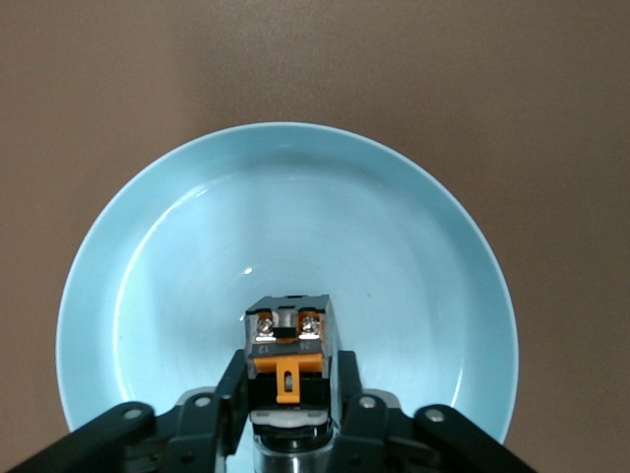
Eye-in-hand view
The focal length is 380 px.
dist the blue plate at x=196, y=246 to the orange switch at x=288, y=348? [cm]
That's roughly 6.4 centimeters.
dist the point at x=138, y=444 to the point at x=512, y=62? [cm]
That's roughly 20.0 centimeters.
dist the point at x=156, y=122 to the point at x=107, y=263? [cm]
That's roughly 6.7 centimeters.
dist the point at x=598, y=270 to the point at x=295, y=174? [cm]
That's roughly 13.7 centimeters.
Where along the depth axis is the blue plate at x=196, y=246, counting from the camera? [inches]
6.5 inches or so.
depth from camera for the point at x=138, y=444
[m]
0.104 meters.
